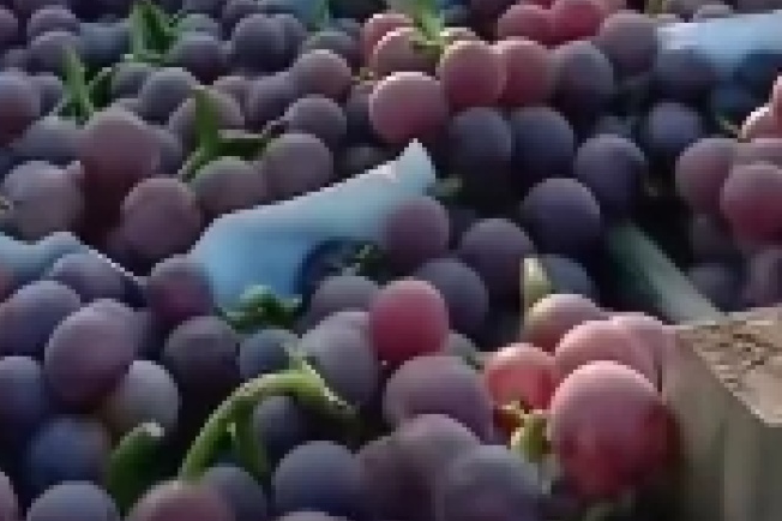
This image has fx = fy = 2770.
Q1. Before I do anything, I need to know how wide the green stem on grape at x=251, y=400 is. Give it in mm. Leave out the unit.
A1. 5

